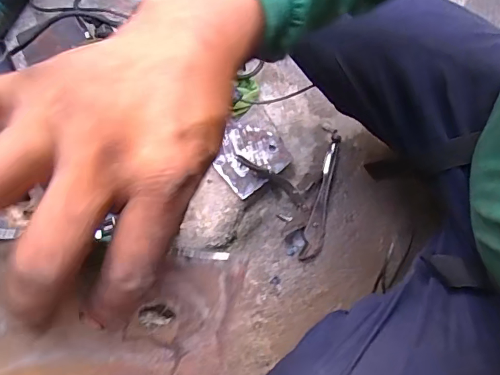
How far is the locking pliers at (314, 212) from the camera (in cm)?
74.6
